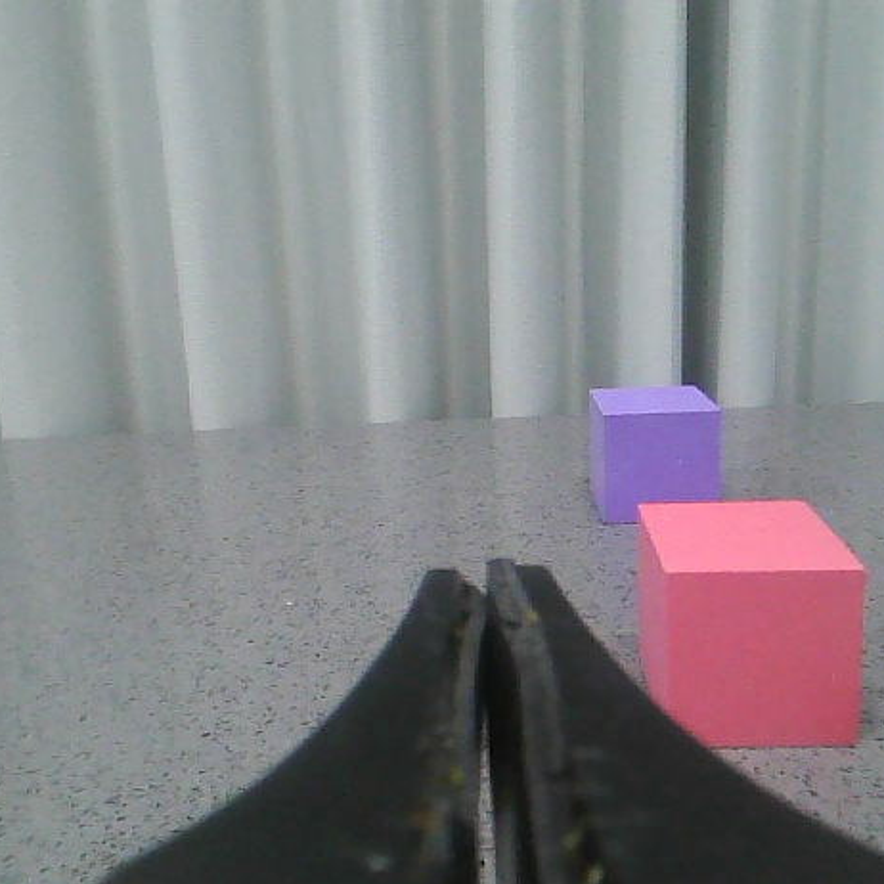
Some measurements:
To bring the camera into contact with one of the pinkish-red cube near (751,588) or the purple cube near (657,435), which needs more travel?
the purple cube
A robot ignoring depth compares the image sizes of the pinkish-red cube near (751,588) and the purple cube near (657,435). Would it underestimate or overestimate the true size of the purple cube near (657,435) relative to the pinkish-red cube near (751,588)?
underestimate
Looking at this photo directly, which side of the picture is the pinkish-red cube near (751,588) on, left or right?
right
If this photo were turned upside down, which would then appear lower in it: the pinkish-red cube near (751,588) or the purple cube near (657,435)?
the purple cube
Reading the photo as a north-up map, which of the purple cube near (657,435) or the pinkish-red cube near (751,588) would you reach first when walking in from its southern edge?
the pinkish-red cube
